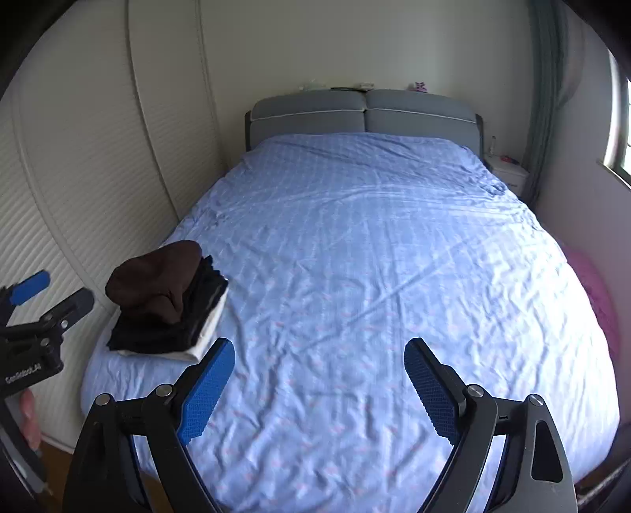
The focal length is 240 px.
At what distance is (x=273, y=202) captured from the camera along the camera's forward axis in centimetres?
97.5

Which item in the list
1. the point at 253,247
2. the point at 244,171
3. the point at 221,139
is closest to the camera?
the point at 253,247

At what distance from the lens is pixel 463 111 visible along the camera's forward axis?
1.336m

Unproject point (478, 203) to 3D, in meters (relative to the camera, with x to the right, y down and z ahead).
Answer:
(0.710, -0.299, 0.885)

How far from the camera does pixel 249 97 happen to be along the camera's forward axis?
1.730 meters

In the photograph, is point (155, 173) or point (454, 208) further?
point (155, 173)

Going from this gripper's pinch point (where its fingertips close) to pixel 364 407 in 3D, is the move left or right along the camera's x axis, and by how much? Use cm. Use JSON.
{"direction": "right", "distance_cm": 8.6}

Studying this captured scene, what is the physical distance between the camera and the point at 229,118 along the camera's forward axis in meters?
1.891

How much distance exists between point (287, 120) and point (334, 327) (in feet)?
5.529

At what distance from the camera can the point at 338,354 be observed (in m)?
0.491

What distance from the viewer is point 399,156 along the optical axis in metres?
1.244

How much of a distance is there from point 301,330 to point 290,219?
1.504 ft

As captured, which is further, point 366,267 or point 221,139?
point 221,139

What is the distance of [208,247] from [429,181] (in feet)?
3.364

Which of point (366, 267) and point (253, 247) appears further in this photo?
point (253, 247)

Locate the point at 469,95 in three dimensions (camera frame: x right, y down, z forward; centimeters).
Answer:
(128.9, -150.4, 137.0)

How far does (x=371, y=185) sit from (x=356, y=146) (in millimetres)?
520

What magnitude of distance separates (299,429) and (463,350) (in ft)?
1.271

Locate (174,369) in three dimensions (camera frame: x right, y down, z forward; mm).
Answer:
(-355, 244, 486)

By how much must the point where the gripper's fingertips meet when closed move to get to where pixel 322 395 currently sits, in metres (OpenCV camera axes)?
(0.006, 0.206, 0.298)

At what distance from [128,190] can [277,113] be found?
1.244m

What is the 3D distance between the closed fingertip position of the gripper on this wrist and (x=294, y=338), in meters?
0.417

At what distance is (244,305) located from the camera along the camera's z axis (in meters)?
0.600

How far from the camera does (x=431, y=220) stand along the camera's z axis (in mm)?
797

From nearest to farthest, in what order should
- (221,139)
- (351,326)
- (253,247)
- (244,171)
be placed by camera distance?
(351,326), (253,247), (244,171), (221,139)

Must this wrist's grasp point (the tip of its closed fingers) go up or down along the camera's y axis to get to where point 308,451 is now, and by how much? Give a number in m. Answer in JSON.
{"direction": "down", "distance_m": 0.298}

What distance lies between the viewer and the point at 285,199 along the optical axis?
0.982 m
